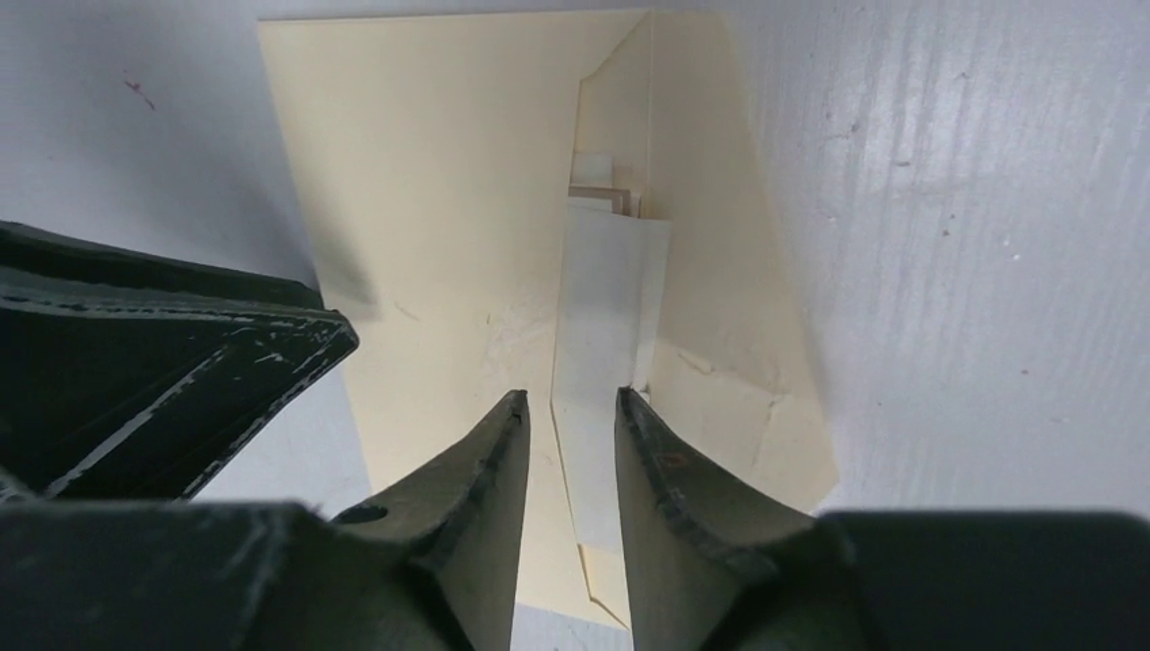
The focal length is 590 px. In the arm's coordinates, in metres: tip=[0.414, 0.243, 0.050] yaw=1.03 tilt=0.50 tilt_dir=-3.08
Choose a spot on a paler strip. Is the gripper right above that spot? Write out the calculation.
Paler strip: at (613, 292)
Where the gripper would land: (602, 344)
Gap right in the picture ≈ 0.003 m
Gap up in the picture ≈ 0.017 m
Picture right, in the arm's axes = (cos(yaw), sin(yaw)) = (cos(1.03), sin(1.03)) = (0.515, 0.857)
Picture up, in the arm's axes = (-sin(yaw), cos(yaw)) = (-0.857, 0.515)
Move = gap right × picture right + gap up × picture up = 0.003 × (0.515, 0.857) + 0.017 × (-0.857, 0.515) = (-0.013, 0.011) m
Goal = tip + move = (0.414, 0.243) + (-0.013, 0.011) = (0.401, 0.254) m
Distance to move = √((-0.013)² + 0.011²) = 0.017 m
Lined up (within 0.02 m)? 0.017 < 0.02, so yes
